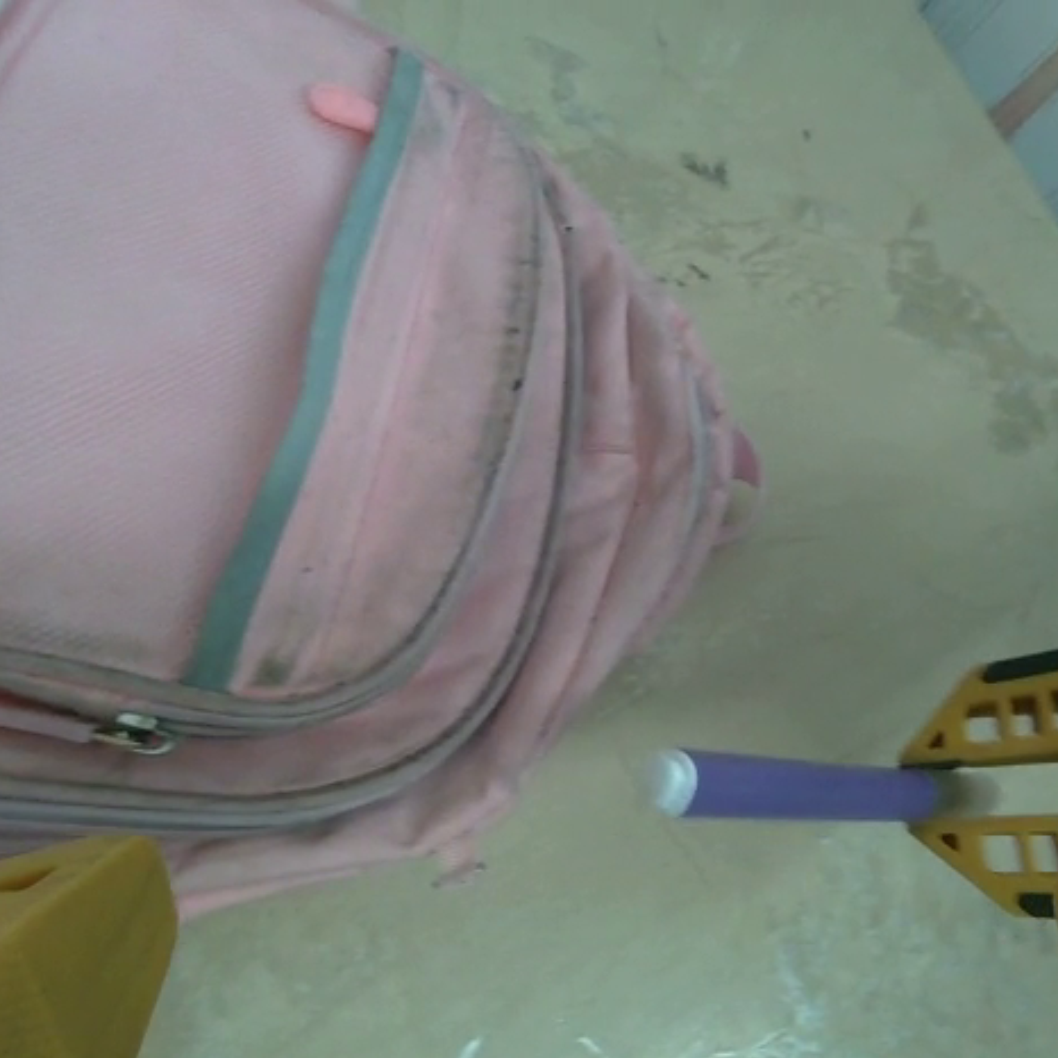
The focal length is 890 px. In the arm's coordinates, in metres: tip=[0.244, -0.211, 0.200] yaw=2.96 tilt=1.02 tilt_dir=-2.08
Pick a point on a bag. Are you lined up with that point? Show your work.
Bag: pixel (221, 409)
Going straight down, the gripper lands at: (284, 945)
Error right in the picture ≈ -0.048 m
Error up in the picture ≈ 0.112 m
Picture right, in the arm's axes = (cos(yaw), sin(yaw)) = (cos(2.96), sin(2.96)) = (-0.984, 0.181)
Picture up, in the arm's axes = (-sin(yaw), cos(yaw)) = (-0.181, -0.984)
Move = error right * picture right + error up * picture up = -0.048 * (-0.984, 0.181) + 0.112 * (-0.181, -0.984) = (0.027, -0.119) m
Goal = tip + move = (0.244, -0.211) + (0.027, -0.119) = (0.271, -0.330) m
Length of the move = sqrt(0.027^2 + (-0.119)^2) = 0.122 m
Lined up (within 0.02 m)? 0.122 >= 0.02, so no
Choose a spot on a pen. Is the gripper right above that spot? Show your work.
Pen: pixel (802, 786)
Going straight down, the gripper lands at: (284, 945)
Error right in the picture ≈ 0.097 m
Error up in the picture ≈ 0.034 m
Picture right, in the arm's axes = (cos(yaw), sin(yaw)) = (cos(2.96), sin(2.96)) = (-0.984, 0.181)
Picture up, in the arm's axes = (-sin(yaw), cos(yaw)) = (-0.181, -0.984)
Move = error right * picture right + error up * picture up = 0.097 * (-0.984, 0.181) + 0.034 * (-0.181, -0.984) = (-0.102, -0.016) m
Goal = tip + move = (0.244, -0.211) + (-0.102, -0.016) = (0.142, -0.227) m
Length of the move = sqrt((-0.102)^2 + (-0.016)^2) = 0.103 m
Lined up (within 0.02 m)? 0.103 >= 0.02, so no
